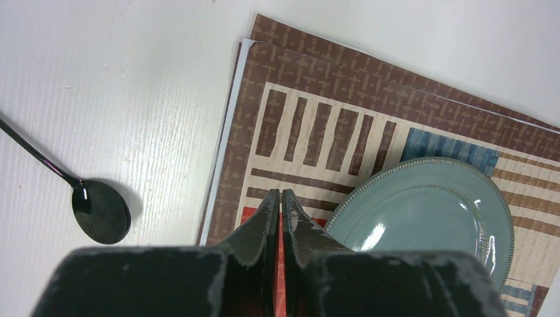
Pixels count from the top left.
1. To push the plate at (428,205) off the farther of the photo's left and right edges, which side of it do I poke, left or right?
right
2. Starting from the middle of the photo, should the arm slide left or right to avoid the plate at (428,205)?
left
